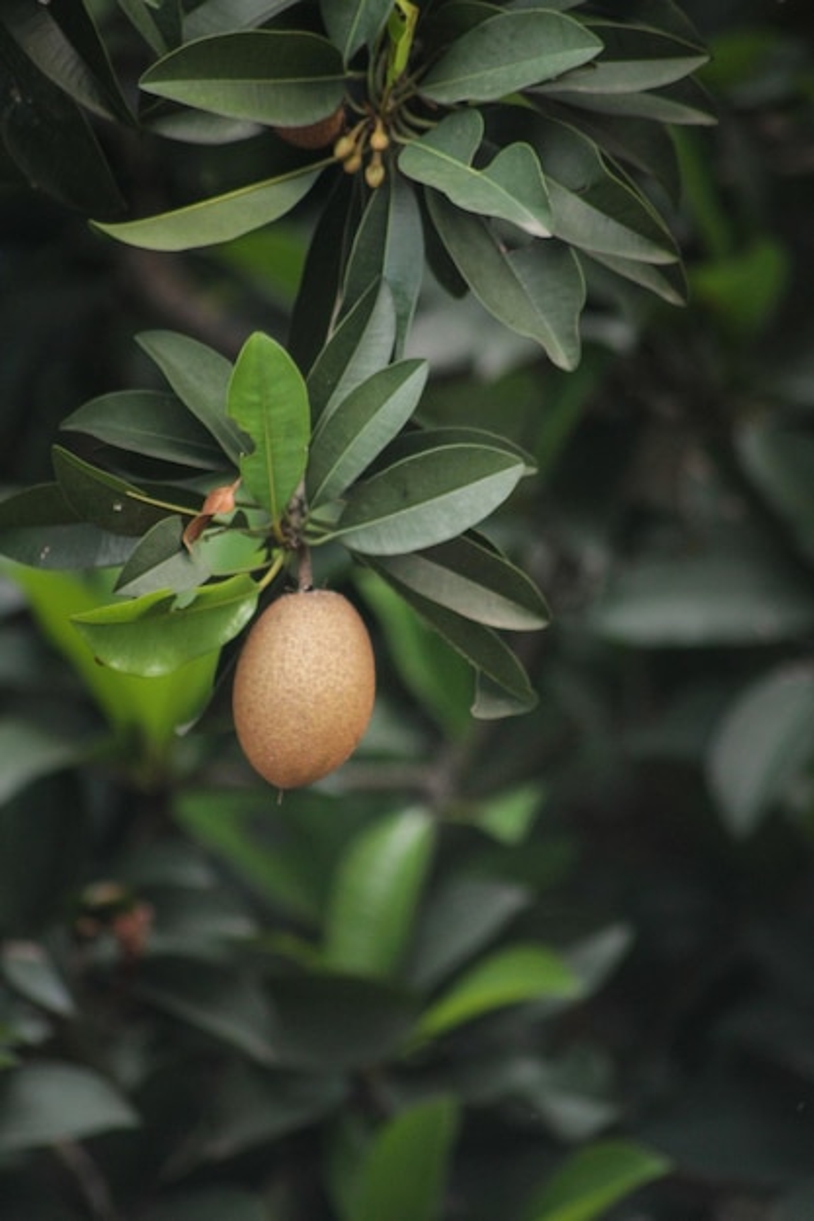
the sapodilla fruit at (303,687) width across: 51 millimeters
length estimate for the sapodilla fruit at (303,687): 74 millimeters
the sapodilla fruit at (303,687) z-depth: 906 millimeters
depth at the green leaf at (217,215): 969 millimeters
